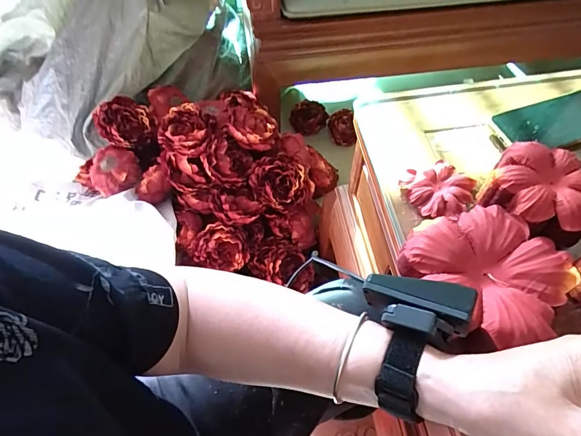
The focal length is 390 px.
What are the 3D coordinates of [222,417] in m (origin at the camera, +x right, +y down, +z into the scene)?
(-0.070, 0.204, 0.392)

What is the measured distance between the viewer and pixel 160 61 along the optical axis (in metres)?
0.903

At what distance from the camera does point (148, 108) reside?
0.856 metres

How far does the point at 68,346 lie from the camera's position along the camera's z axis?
0.705 ft

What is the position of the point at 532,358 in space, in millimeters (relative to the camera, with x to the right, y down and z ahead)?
(134, 78, 214)

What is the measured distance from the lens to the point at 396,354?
240 millimetres

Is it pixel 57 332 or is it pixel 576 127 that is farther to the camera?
pixel 576 127

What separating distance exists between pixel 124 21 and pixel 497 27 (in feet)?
2.683

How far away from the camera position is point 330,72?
0.967 meters

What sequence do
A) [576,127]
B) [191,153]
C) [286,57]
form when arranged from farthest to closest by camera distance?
[286,57] > [191,153] > [576,127]

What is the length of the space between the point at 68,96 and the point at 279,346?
0.857 m

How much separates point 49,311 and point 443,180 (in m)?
0.401

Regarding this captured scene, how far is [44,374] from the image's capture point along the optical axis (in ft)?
0.642

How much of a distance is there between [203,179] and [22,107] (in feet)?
1.628

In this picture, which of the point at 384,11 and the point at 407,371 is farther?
the point at 384,11

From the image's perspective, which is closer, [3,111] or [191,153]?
[191,153]

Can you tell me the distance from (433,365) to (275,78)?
843 millimetres

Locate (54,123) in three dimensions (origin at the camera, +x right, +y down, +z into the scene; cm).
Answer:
(-54.7, -21.9, 90.3)

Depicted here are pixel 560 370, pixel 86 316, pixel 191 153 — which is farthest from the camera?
pixel 191 153

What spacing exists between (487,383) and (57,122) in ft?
3.265

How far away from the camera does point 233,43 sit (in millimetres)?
1018

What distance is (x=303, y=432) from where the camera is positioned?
16.73 inches

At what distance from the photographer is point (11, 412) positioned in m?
0.169
